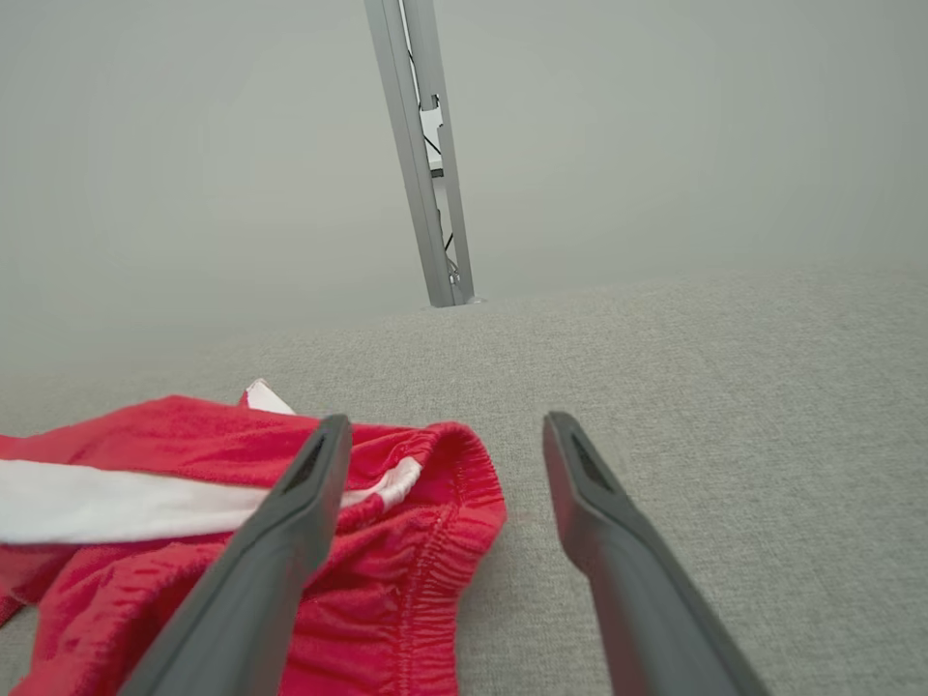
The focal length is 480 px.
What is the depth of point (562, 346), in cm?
30.8
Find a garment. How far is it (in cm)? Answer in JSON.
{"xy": [160, 502], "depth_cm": 15.4}
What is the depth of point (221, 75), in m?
0.560
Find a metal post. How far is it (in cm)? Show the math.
Location: (420, 154)
Opposite edges: (397, 155), (454, 146)
Span in pixels = √((454 - 397)² + (155 - 146)²) = 58 px
Actual span ≈ 7.1 cm
Depth = focal length × actual span / span in pixels = 480 × 7.1 / 58 = 58.8 cm
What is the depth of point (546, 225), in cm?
64.0
